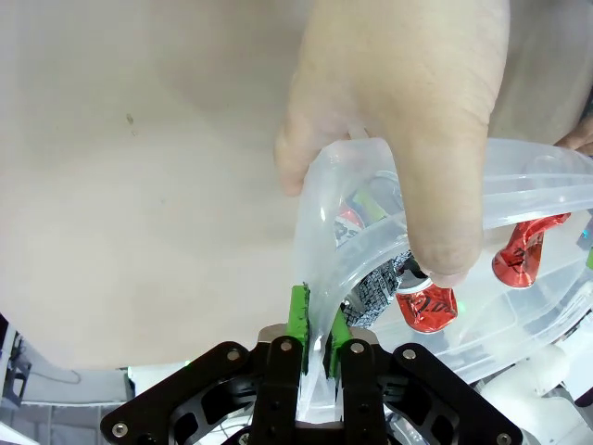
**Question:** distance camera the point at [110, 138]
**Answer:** 26 centimeters.

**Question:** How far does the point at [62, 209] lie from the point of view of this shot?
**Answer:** 29 centimeters.

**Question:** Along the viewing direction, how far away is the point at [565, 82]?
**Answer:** 32 centimeters.

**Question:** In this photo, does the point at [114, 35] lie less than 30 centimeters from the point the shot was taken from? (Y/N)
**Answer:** Y.

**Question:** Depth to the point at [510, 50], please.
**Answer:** 28 centimeters.

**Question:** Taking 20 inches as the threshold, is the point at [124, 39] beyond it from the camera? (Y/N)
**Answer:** N.

